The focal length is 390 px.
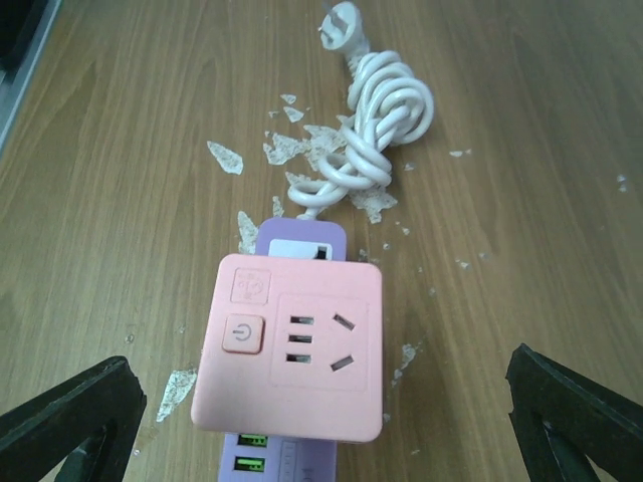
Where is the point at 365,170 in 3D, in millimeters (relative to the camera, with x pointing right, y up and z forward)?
(25, 43, 235)

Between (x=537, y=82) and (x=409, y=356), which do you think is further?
(x=537, y=82)

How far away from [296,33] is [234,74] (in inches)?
2.92

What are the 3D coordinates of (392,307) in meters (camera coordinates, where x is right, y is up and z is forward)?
(0.041, -0.038, 0.232)

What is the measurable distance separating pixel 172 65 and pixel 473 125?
0.245m

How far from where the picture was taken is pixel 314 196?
0.782 ft

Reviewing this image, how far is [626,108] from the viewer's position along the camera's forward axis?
32.5 centimetres

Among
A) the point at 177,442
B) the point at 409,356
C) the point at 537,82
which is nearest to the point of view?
the point at 177,442

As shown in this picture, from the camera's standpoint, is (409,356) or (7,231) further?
(7,231)

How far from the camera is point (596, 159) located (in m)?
0.297

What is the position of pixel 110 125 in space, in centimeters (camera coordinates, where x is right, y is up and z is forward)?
(-15.4, 8.5, 28.3)

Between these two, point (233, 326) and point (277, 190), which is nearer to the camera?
point (233, 326)

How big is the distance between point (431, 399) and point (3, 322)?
237 millimetres

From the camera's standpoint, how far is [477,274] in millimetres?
245

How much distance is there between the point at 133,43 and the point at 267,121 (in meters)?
0.143

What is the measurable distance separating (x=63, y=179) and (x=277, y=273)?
20.4 cm

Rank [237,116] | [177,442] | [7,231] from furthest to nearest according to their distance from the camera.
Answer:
[237,116] > [7,231] > [177,442]

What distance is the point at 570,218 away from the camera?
0.269 meters

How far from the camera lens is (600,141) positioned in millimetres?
306

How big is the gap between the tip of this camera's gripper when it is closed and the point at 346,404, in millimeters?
32

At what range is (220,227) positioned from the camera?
249mm

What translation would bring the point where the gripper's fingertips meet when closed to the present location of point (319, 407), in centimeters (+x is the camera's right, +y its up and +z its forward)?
(-0.1, -1.8, 2.5)

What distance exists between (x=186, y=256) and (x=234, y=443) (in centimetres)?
11.5

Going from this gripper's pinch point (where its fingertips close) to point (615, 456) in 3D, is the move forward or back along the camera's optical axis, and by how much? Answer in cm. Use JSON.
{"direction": "back", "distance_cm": 3.4}

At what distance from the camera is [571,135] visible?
0.307 m

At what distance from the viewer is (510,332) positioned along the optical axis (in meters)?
0.229

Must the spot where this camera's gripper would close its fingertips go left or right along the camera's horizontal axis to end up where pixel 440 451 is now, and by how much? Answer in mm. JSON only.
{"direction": "right", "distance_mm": 59}
